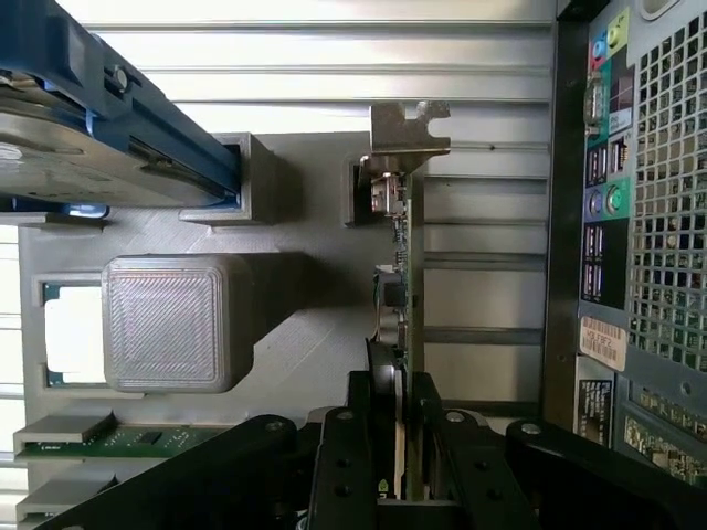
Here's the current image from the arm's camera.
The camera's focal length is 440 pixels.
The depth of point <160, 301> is 8.7 cm.
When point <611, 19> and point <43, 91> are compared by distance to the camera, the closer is point <43, 91>.
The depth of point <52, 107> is 9.0 cm.
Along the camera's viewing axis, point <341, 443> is 9.6 cm out.
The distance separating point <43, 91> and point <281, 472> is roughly 9.2 cm.
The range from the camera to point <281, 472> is 9.8 cm.
